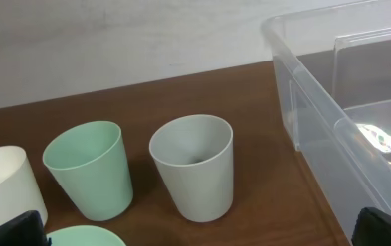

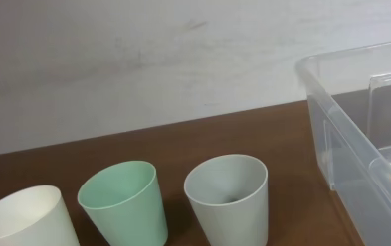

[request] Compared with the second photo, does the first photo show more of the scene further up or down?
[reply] down
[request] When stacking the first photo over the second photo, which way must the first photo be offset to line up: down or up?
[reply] down
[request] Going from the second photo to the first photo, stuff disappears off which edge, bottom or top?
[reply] top
